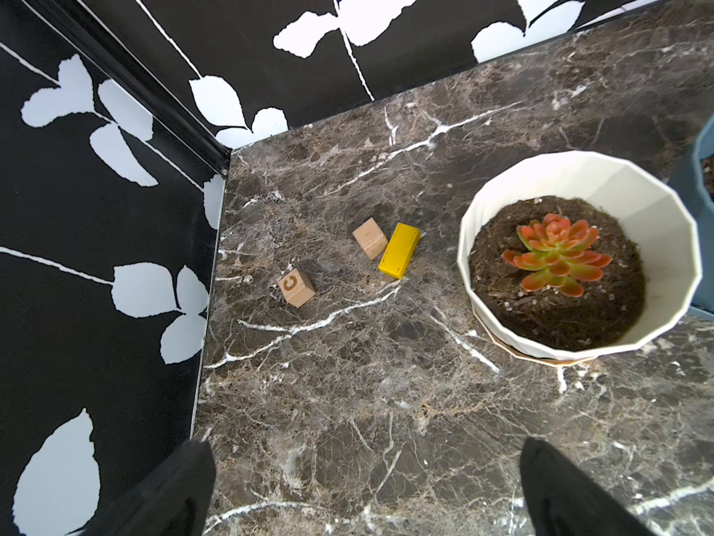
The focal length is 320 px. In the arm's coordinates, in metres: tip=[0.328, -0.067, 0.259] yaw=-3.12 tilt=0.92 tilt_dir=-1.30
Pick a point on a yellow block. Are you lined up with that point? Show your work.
Yellow block: at (403, 242)
Where the gripper would land, going straight down: (442, 433)
Gap right in the image ~ -0.025 m
Gap up in the image ~ 0.191 m
Image right, in the arm's axes = (cos(yaw), sin(yaw)) = (cos(-3.12), sin(-3.12)) = (-1.000, -0.022)
Image up, in the arm's axes = (-sin(yaw), cos(yaw)) = (0.022, -1.000)
Move = gap right * image right + gap up * image up = -0.025 * (-1.000, -0.022) + 0.191 * (0.022, -1.000) = (0.029, -0.190) m
New position = tip + move = (0.328, -0.067) + (0.029, -0.190) = (0.357, -0.257) m
Length of the move = sqrt(0.029**2 + (-0.190)**2) = 0.192 m
Lined up (within 0.02 m)? 0.192 >= 0.02, so no
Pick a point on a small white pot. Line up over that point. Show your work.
Small white pot: at (597, 178)
Where the gripper would land, going straight down: (442, 433)
Gap right in the image ~ 0.139 m
Gap up in the image ~ 0.162 m
Image right, in the arm's axes = (cos(yaw), sin(yaw)) = (cos(-3.12), sin(-3.12)) = (-1.000, -0.022)
Image up, in the arm's axes = (-sin(yaw), cos(yaw)) = (0.022, -1.000)
Move = gap right * image right + gap up * image up = 0.139 * (-1.000, -0.022) + 0.162 * (0.022, -1.000) = (-0.135, -0.165) m
New position = tip + move = (0.328, -0.067) + (-0.135, -0.165) = (0.193, -0.232) m
Length of the move = sqrt((-0.135)**2 + (-0.165)**2) = 0.213 m
Lined up before the move (within 0.02 m)? 0.213 >= 0.02, so no
